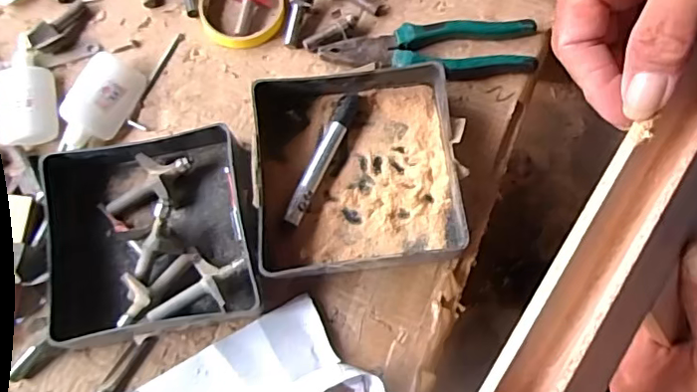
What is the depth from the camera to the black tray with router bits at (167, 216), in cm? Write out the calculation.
Edge pixels: (148, 139), (148, 334)
True size across the line of sight ~ 16.5 cm
Size in the image = 334 - 139 = 195 px
Focal length ~ 550 px
Distance = focal length * true size / size in the image = 550 * 16.5 / 195 = 46.5 cm
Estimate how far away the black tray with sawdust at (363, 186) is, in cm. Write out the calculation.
Edge pixels: (252, 169), (458, 169)
True size across the line of sight ~ 17.8 cm
Size in the image = 458 - 252 = 206 px
Distance = focal length * true size / size in the image = 550 * 17.8 / 206 = 47.5 cm
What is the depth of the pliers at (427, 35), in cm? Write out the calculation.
Edge pixels: (321, 57), (537, 59)
True size across the line of sight ~ 20.3 cm
Size in the image = sqrt((537 - 321)**2 + (59 - 57)**2) = 216 px
Distance = focal length * true size / size in the image = 550 * 20.3 / 216 = 51.7 cm
